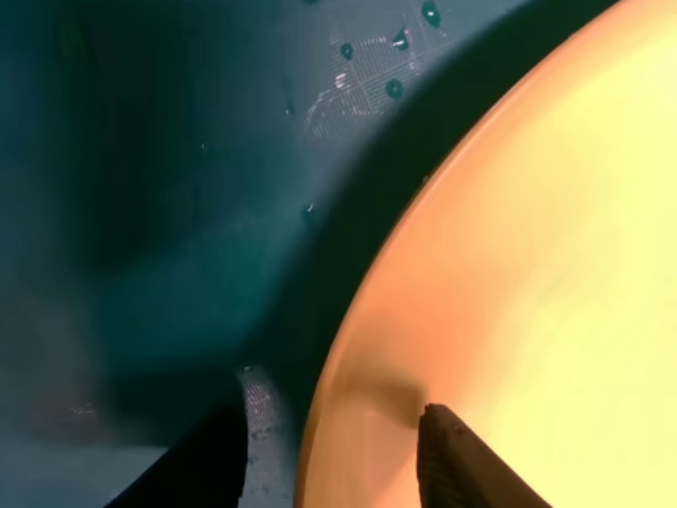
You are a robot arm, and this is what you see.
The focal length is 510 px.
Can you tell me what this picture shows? A close-up of two dark gripper tips at the curved rim of a smooth, round, yellow-orange object that looks like a plate, on a dark blue-green surface with a few droplets.
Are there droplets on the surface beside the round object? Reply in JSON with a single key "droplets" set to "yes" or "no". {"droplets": "yes"}
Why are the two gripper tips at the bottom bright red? They aren't red; the two gripper tips at the bottom are black.
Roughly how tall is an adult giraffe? An adult giraffe is usually about 4.5 to 5.5 metres tall.
Estimate the real-world distance between the pale yellow plate near 611,278 and the point near 63,199. Roughly 101 mm.
